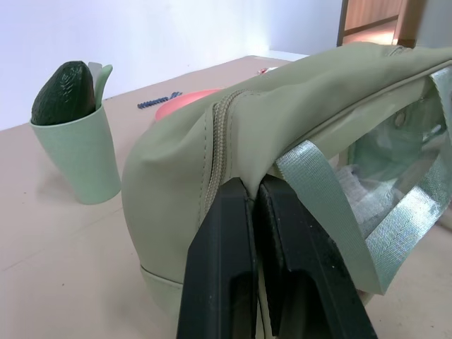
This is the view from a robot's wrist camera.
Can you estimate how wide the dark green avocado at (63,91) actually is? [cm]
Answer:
5.5 centimetres
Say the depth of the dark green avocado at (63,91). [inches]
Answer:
10.4 inches
